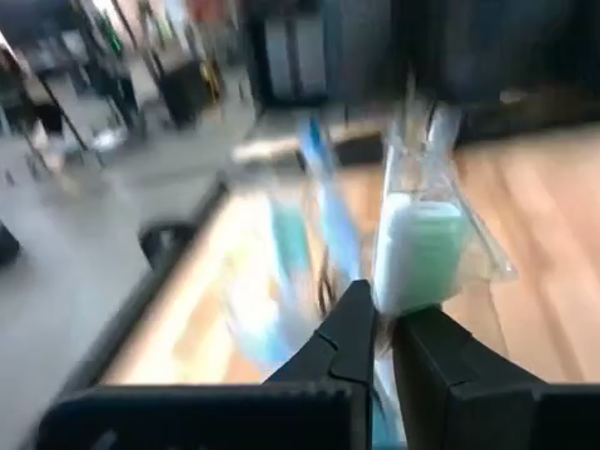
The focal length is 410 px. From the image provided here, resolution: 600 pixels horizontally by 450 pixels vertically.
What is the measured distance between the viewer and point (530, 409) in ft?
0.120

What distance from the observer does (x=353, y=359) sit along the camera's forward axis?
0.214 feet

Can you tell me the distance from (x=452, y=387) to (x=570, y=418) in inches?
0.94

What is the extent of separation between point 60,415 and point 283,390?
0.020 m

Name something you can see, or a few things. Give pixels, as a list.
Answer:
- wrapped toothbrush (421, 245)

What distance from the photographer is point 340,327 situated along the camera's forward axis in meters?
0.078

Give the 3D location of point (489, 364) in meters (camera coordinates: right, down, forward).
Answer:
(0.030, 0.022, 0.061)

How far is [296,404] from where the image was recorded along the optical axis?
35 mm

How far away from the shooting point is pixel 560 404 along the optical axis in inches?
1.30

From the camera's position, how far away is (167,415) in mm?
37

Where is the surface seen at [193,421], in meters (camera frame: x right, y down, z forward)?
(-0.009, 0.017, 0.037)

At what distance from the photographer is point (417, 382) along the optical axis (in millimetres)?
72

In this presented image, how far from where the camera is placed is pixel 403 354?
0.266 ft
